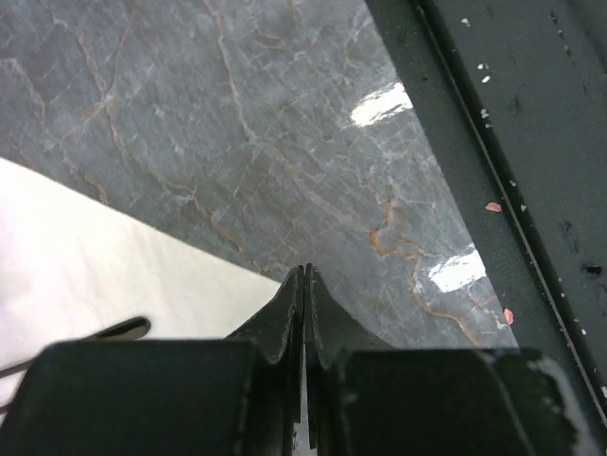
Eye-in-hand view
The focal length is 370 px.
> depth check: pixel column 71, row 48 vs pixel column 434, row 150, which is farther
Pixel column 71, row 48.
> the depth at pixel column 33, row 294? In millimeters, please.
219 millimeters.
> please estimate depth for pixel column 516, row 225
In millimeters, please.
164 millimeters.
